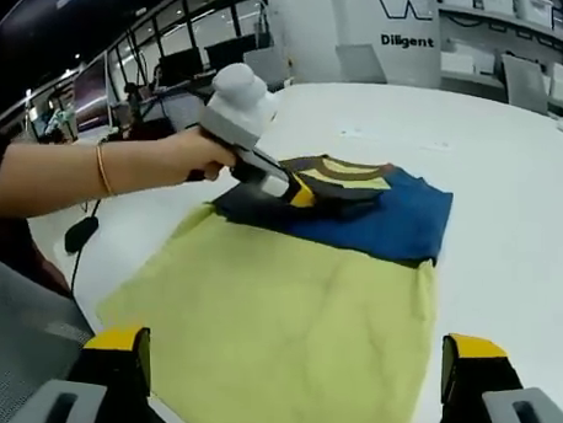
camera to the garment at pixel x=312, y=303 distance pls
9.4 inches
camera to the spot at x=369, y=296 distance pls
9.1 inches
camera to the spot at x=166, y=343 distance pls
8.8 inches
camera to the spot at x=250, y=39 distance pls
105.8 inches
